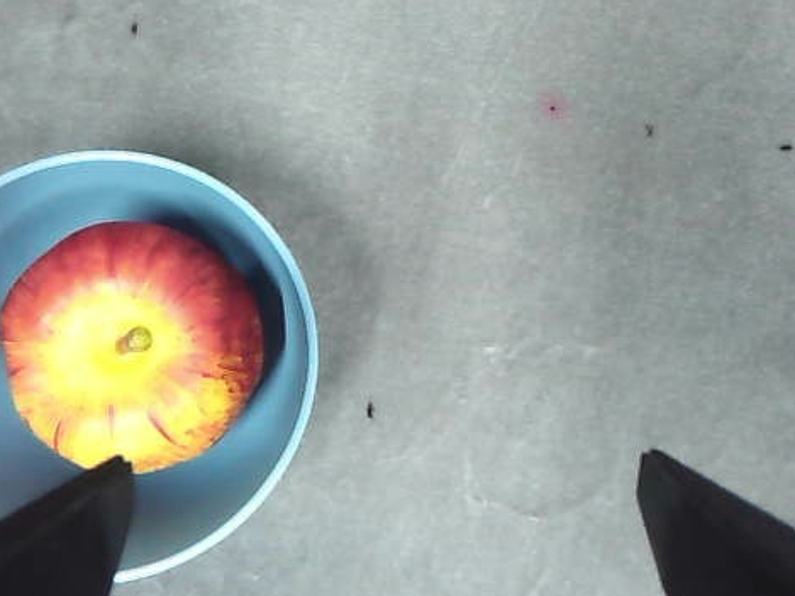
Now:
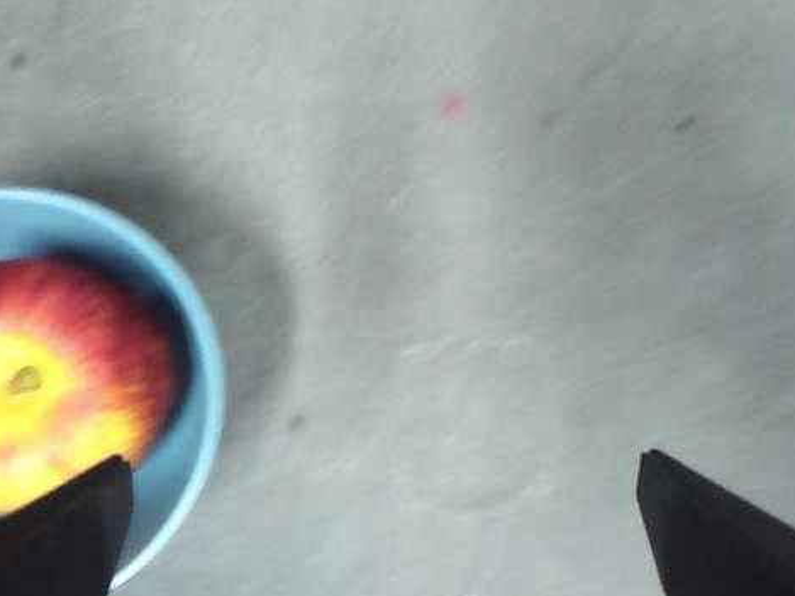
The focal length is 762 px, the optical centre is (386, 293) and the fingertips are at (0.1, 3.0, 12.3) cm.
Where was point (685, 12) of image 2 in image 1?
out of view
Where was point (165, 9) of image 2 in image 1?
out of view
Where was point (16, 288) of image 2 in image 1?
[135, 249]
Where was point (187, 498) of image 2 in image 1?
[279, 471]
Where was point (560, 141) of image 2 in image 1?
[660, 153]
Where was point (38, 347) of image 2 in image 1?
[152, 309]
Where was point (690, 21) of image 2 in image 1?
out of view
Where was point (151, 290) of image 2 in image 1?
[251, 264]
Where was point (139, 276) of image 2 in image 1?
[241, 249]
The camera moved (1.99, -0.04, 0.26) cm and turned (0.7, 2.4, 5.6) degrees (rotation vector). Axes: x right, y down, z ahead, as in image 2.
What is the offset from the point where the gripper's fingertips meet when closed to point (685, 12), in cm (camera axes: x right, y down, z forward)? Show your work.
Match in image 1: out of view, so can't triangulate
Depth by eye ≈ 30.3 cm
Right of the camera = (x − centre x) × depth / focal length = (685 − 386) × 30.3 / 762 = 11.9 cm
Down from the camera = (y − centre y) × depth / focal length = (12 − 293) × 30.3 / 762 = -11.2 cm
From the fingertips = (right, down, depth) − fingertips = (11.9, -11.2, 30.3) − (0.1, 3.0, 12.3) = (11.8, -14.2, 18.0) cm
Between the fingers? no
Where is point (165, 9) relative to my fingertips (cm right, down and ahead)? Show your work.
Match in image 1: out of view, so can't triangulate
Depth by eye ≈ 28.8 cm
Right of the camera = (x − centre x) × depth / focal length = (165 − 386) × 28.8 / 762 = -8.4 cm
Down from the camera = (y − centre y) × depth / focal length = (9 − 293) × 28.8 / 762 = -10.7 cm
From the fingertips = (right, down, depth) − fingertips = (-8.4, -10.7, 28.8) − (0.1, 3.0, 12.3) = (-8.5, -13.7, 16.5) cm
Between the fingers? no
